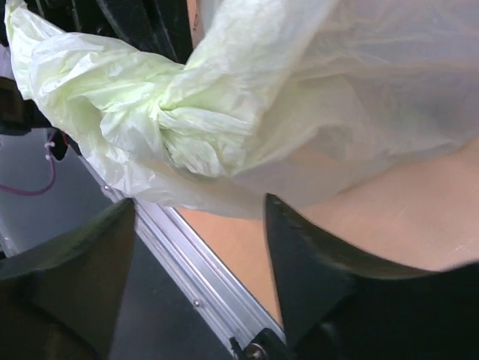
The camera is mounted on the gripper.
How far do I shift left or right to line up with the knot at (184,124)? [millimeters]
Left 4 millimeters
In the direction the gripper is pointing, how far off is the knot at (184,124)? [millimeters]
8 millimeters
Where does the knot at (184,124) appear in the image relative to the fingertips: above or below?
Above
